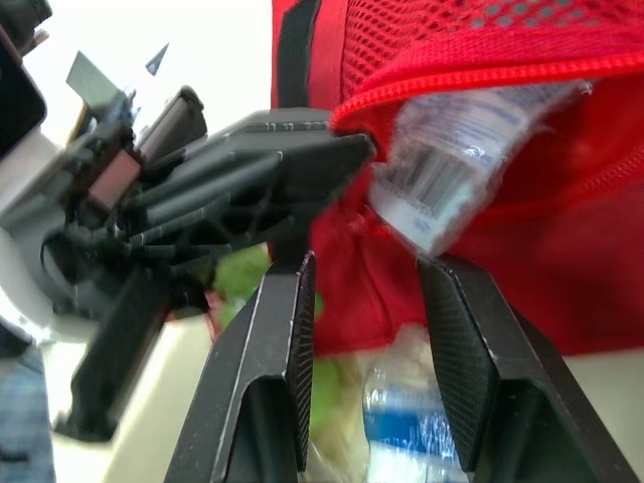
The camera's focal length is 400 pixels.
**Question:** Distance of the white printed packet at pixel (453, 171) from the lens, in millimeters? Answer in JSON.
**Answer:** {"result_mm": 85}

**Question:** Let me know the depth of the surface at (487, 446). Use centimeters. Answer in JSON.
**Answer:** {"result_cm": 6.3}

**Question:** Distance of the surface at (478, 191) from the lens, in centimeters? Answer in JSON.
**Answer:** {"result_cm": 8.2}

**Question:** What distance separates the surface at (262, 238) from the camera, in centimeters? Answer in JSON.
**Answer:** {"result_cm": 10.2}

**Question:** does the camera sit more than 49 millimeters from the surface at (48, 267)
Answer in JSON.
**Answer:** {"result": true}

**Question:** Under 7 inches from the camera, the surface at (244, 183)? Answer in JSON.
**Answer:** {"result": true}

